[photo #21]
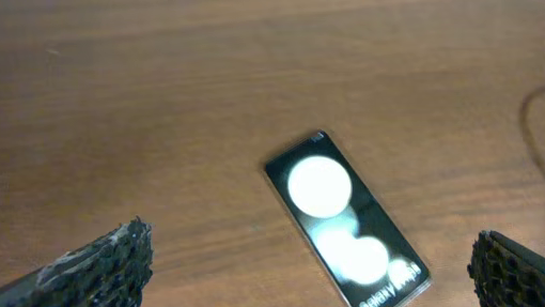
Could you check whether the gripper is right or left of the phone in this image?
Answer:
Left.
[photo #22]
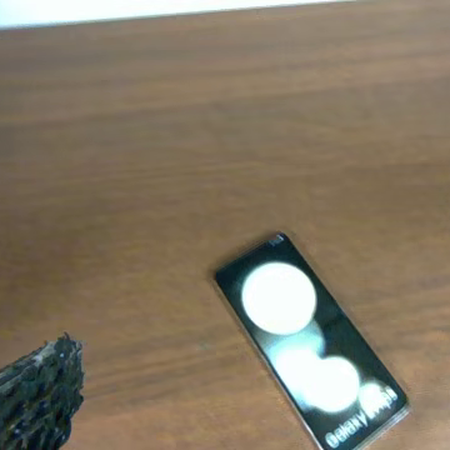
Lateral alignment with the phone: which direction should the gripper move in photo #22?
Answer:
Right.
